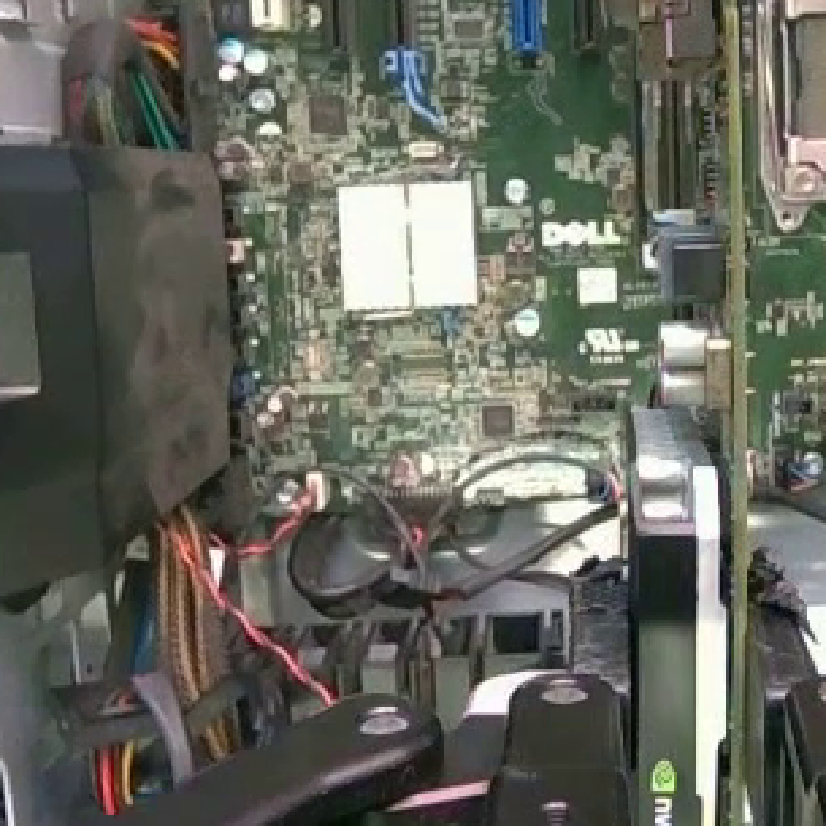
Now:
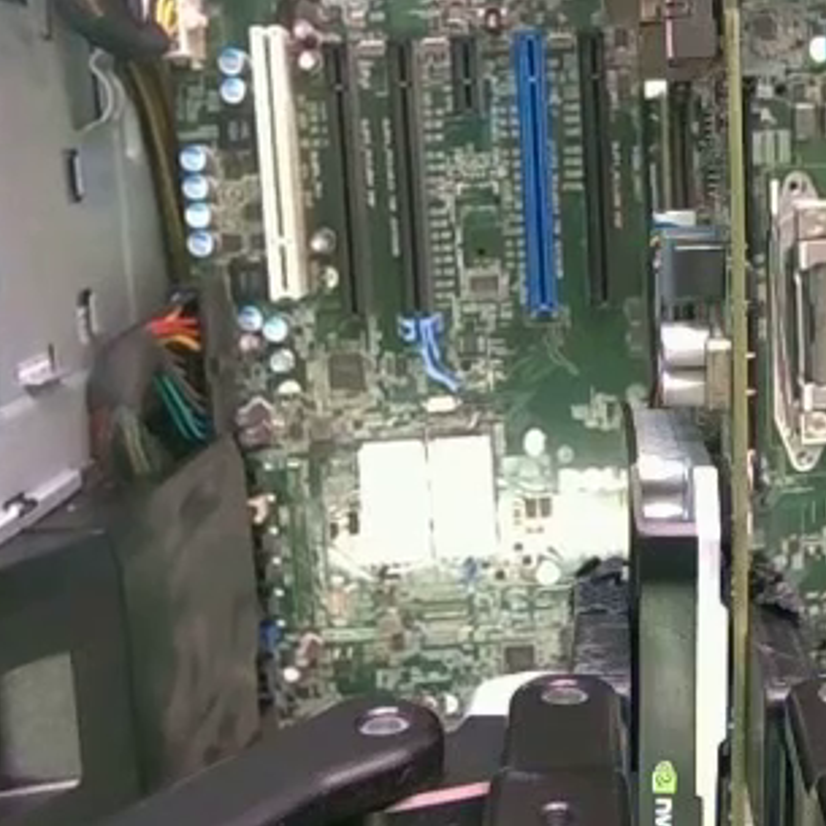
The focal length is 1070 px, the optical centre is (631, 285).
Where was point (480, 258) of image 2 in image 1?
[465, 2]
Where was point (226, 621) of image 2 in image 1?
[196, 323]
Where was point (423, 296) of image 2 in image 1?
[407, 37]
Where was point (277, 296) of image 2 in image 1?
[259, 23]
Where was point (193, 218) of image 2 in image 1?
out of view
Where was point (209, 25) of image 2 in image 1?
out of view
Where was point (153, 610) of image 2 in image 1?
[119, 255]
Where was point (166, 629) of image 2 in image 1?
[133, 284]
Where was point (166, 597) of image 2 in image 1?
[133, 252]
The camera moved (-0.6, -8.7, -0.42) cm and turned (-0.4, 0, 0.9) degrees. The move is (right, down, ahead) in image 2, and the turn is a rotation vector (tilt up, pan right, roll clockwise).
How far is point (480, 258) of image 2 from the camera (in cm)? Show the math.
Match in image 1: (465, 2)
Lens distortion: small
Without the rotation = (465, 2) rotated by (0.4, 0, -0.9) degrees = (460, -3)
Parallax in y = -3 - 258 = -261 px
Pixels from centre = -3 - 285 = -288 px
Depth = (focal length × move down - pixels from centre × move ahead) / parallax = (1070 × (-8.7) - (-288) × (-0.42)) / (-261) = (-9309 - 120.96) / (-261) = -9429.96 / (-261) = 36.1 cm
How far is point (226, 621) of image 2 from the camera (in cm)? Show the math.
Match in image 1: (196, 323)
Lens distortion: small
Without the rotation = (196, 323) rotated by (0.4, 0, -0.9) degrees = (197, 322)
Parallax in y = 322 - 621 = -299 px
Pixels from centre = 322 - 285 = 37 px
Depth = (focal length × move down - pixels from centre × move ahead) / parallax = (1070 × (-8.7) - 37 × (-0.42)) / (-299) = (-9309 - (-15.54)) / (-299) = -9293.46 / (-299) = 31.1 cm
